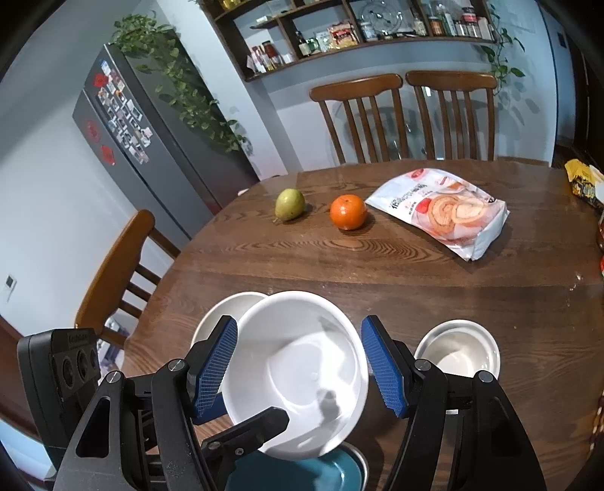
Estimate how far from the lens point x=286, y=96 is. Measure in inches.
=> 43.7 in
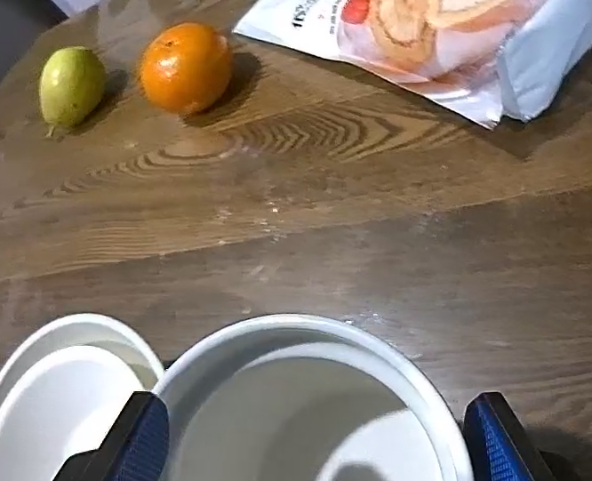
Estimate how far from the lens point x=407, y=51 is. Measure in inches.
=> 9.5 in
